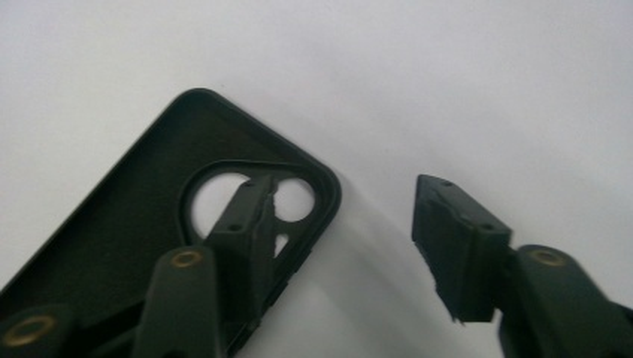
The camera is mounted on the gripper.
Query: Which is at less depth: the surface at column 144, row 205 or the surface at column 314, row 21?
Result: the surface at column 144, row 205
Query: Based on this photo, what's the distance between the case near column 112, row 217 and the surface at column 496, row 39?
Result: about 18.2 centimetres
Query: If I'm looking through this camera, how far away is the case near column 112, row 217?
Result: about 12.7 centimetres
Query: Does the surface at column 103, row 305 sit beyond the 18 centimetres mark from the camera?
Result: no
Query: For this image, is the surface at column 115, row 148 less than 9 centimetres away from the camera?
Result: no
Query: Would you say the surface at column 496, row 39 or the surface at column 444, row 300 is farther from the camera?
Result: the surface at column 496, row 39
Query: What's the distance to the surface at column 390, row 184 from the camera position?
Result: about 13.1 centimetres
